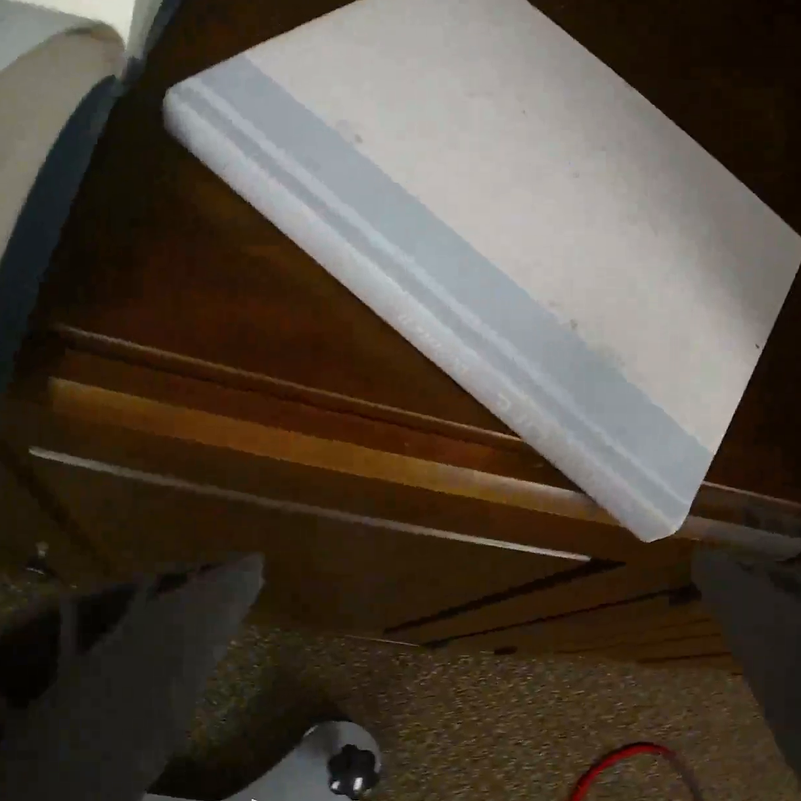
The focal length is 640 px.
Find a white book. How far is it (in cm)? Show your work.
Position in the image: (440, 146)
Opposite edges: (303, 26), (738, 401)
Span in pixels = sqrt((738 - 303)^2 + (401 - 26)^2) = 574 px
Physical span: about 23.5 cm
Depth = focal length * physical span / span in pixels = 640 * 23.5 / 574 = 26.2 cm
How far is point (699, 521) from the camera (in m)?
0.26
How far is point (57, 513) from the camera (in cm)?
32.4
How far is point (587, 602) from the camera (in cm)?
42.6
